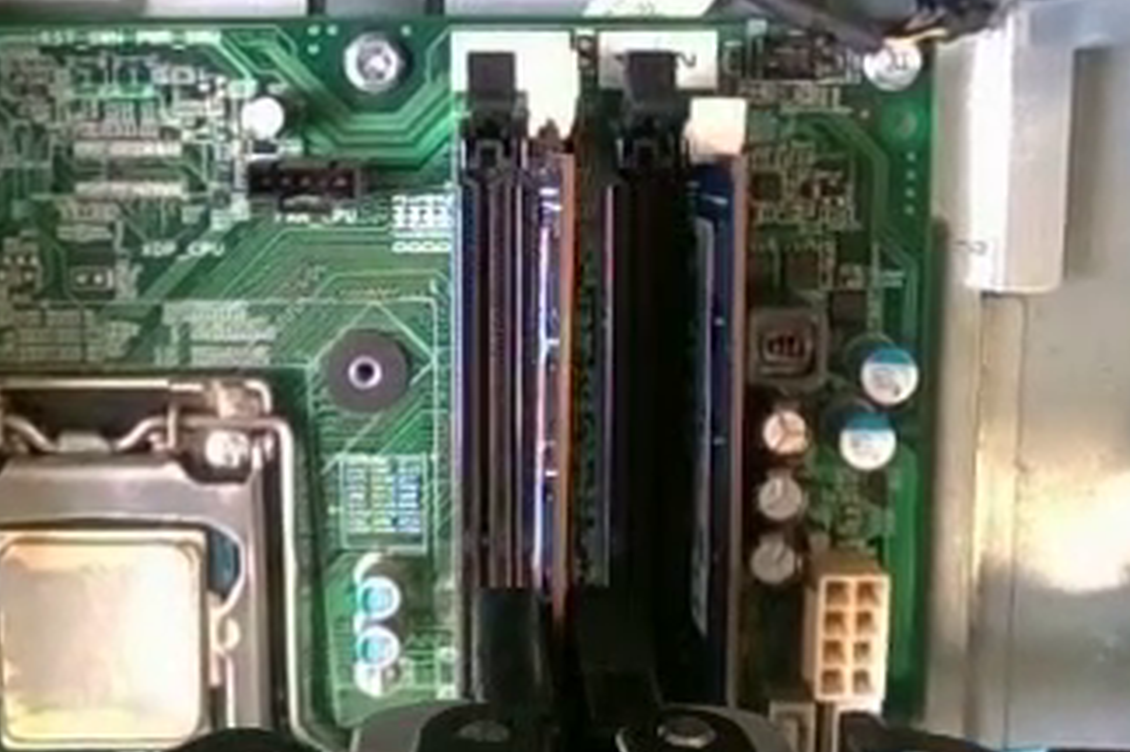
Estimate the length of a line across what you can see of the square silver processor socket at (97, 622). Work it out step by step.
Real span ≈ 3.3 cm
Edge pixels: (95, 531), (100, 751)
Span in pixels = √((100 − 95)² + (751 − 531)²) = 220 px
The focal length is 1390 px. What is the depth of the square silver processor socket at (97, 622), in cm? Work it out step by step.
Distance from the camera = focal length × real span / span in pixels = 1390 × 3.3 / 220 = 20.9 cm
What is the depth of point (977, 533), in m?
0.217
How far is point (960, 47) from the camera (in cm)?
19.9
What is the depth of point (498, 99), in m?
0.175
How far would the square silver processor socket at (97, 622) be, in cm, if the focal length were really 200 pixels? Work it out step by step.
Distance from the camera = focal length × real span / span in pixels = 200 × 3.3 / 220 = 3.0 cm
